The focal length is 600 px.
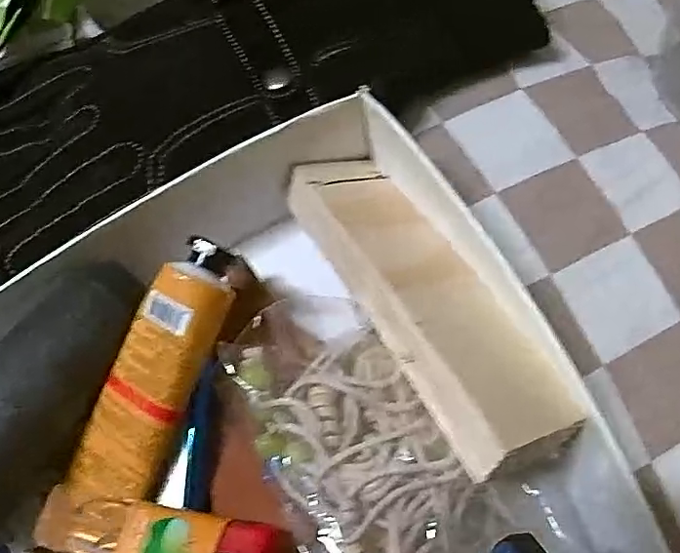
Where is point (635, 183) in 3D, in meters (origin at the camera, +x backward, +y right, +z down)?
(-0.226, 0.122, -0.041)

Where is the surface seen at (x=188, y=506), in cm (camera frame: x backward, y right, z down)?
(-17.4, -4.7, 7.2)

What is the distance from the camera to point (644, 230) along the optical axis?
21.8cm

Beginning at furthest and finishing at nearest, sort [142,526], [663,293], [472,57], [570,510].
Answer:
[472,57] > [663,293] > [570,510] > [142,526]

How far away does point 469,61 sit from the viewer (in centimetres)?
23.7

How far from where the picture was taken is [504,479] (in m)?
0.155

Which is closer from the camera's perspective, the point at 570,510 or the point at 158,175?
the point at 570,510

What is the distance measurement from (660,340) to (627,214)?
0.052 metres

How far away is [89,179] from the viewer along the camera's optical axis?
0.223 meters

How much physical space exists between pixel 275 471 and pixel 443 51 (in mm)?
174

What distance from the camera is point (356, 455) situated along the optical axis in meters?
0.152

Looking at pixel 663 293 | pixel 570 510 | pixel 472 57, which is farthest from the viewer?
pixel 472 57

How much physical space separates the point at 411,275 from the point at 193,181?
0.251 feet

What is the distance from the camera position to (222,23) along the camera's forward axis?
0.784 feet

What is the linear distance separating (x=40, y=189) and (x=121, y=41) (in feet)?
0.258

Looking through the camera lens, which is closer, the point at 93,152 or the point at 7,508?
the point at 7,508

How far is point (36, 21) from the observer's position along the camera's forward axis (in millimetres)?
249

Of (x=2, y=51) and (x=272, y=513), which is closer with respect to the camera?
(x=272, y=513)

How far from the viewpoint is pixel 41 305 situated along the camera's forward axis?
0.180m

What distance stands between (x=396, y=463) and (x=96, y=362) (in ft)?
0.328

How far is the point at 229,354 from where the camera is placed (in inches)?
7.10

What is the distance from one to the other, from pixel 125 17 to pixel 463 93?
165mm

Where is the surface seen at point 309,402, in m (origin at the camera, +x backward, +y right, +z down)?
(-0.163, -0.008, 0.035)
